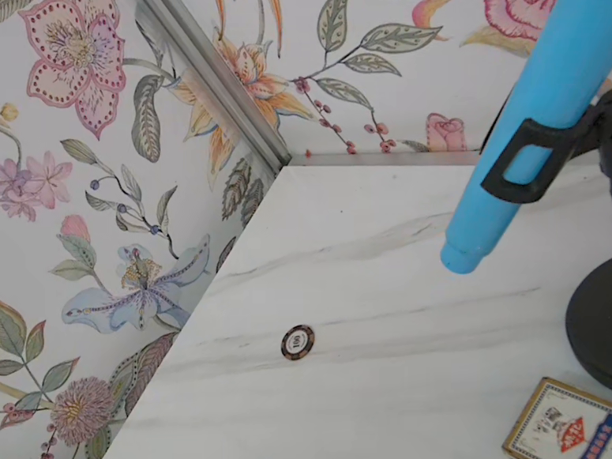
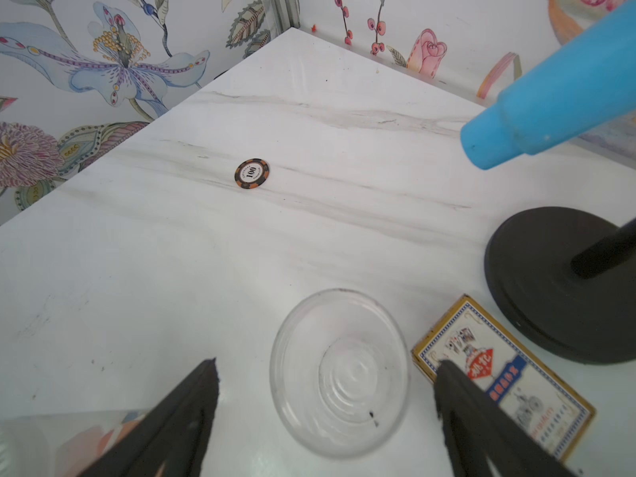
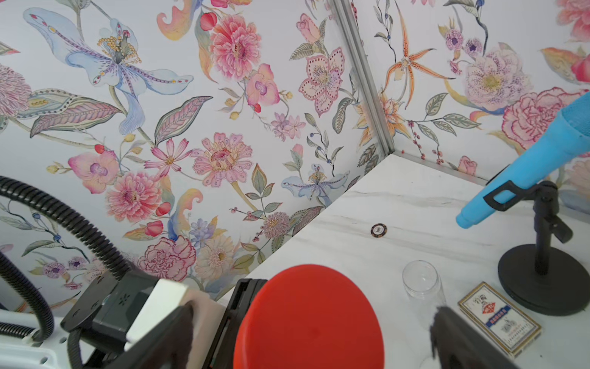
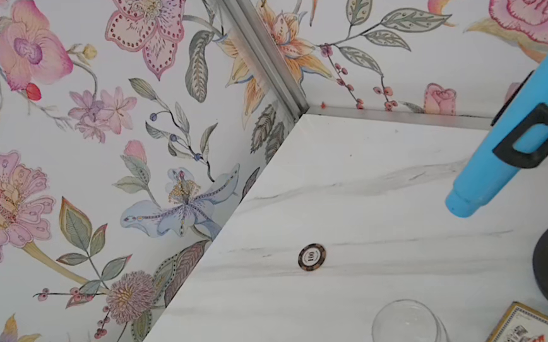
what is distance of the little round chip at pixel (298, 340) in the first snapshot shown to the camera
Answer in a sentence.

The distance between the lens and the little round chip at pixel (298, 340) in the first snapshot shown is 0.580 meters.

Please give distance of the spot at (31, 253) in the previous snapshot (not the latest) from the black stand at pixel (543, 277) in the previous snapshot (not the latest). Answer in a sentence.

The 3D distance between the spot at (31, 253) in the previous snapshot (not the latest) and the black stand at pixel (543, 277) in the previous snapshot (not the latest) comes to 0.986 meters.

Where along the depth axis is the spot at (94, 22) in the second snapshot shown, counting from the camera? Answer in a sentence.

The distance from the camera to the spot at (94, 22) in the second snapshot shown comes out to 0.342 meters.

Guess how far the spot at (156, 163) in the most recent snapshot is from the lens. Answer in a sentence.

Along the camera's viewing axis, the spot at (156, 163) in the most recent snapshot is 0.695 meters out.

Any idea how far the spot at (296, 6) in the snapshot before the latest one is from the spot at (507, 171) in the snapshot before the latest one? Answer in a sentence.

Taking depth into account, the spot at (296, 6) in the snapshot before the latest one and the spot at (507, 171) in the snapshot before the latest one are 0.587 meters apart.

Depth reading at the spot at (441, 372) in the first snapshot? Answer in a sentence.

In camera coordinates, the spot at (441, 372) in the first snapshot has a depth of 0.474 meters.

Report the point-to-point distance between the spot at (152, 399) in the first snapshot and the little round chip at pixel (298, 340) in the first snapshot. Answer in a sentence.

The 3D distance between the spot at (152, 399) in the first snapshot and the little round chip at pixel (298, 340) in the first snapshot comes to 0.219 meters.

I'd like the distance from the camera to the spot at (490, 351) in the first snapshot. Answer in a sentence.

Measured from the camera, the spot at (490, 351) in the first snapshot is 0.464 meters away.

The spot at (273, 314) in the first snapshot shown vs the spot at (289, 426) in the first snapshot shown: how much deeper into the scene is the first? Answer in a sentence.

Relative to the spot at (289, 426) in the first snapshot shown, the spot at (273, 314) in the first snapshot shown is further back by 0.113 meters.

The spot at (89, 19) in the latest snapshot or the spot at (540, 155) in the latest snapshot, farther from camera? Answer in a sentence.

Out of the spot at (89, 19) in the latest snapshot and the spot at (540, 155) in the latest snapshot, the one further from the camera is the spot at (89, 19) in the latest snapshot.

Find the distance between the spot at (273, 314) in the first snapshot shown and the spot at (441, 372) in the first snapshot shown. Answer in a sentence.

The distance from the spot at (273, 314) in the first snapshot shown to the spot at (441, 372) in the first snapshot shown is 0.218 meters.

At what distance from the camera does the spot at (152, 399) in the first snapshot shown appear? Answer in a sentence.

Relative to the camera, the spot at (152, 399) in the first snapshot shown sits at a depth of 0.646 meters.

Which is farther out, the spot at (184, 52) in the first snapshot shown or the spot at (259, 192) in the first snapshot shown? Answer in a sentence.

Looking at the spot at (184, 52) in the first snapshot shown and the spot at (259, 192) in the first snapshot shown, the one further back is the spot at (259, 192) in the first snapshot shown.

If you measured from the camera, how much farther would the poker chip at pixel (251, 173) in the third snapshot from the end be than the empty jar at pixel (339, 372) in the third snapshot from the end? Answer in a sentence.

Depth-wise, the poker chip at pixel (251, 173) in the third snapshot from the end exceeds the empty jar at pixel (339, 372) in the third snapshot from the end by 0.107 meters.

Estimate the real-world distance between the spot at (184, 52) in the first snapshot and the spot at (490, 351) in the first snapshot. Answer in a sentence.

The segment joining the spot at (184, 52) in the first snapshot and the spot at (490, 351) in the first snapshot has a length of 0.523 meters.

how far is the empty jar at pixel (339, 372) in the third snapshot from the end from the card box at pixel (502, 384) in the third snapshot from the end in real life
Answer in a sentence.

The estimated distance from the empty jar at pixel (339, 372) in the third snapshot from the end to the card box at pixel (502, 384) in the third snapshot from the end is 0.106 meters.

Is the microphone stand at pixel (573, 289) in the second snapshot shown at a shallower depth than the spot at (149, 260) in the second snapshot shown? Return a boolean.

true

